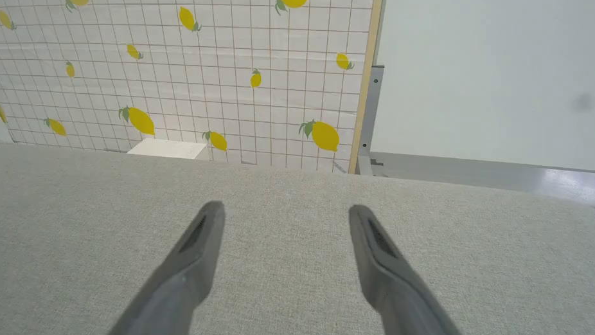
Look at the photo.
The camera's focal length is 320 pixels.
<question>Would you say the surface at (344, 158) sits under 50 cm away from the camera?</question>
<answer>Nope</answer>
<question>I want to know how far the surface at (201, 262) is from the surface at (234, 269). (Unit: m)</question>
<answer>Approx. 0.206 m</answer>
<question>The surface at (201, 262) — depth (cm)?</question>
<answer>Approx. 8.6 cm</answer>
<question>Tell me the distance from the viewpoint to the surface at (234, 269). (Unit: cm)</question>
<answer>Approx. 27.9 cm</answer>
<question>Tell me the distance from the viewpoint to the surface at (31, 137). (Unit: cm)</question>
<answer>Approx. 107.6 cm</answer>
